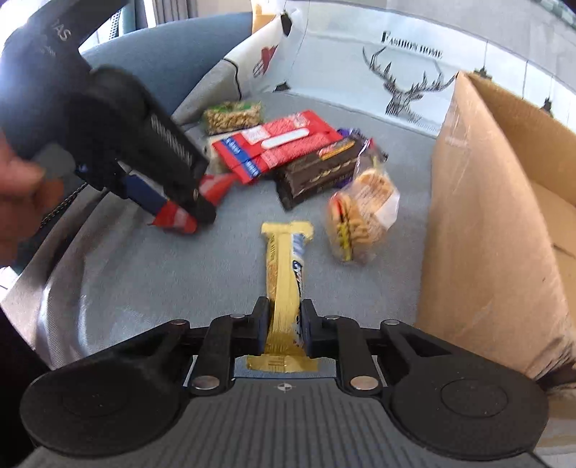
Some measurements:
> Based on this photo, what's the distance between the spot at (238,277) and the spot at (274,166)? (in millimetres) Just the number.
118
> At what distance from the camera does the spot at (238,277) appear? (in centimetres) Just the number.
20.0
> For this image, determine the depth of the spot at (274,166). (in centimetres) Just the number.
25.8
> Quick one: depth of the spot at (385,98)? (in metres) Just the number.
0.432
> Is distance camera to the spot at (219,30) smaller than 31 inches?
yes
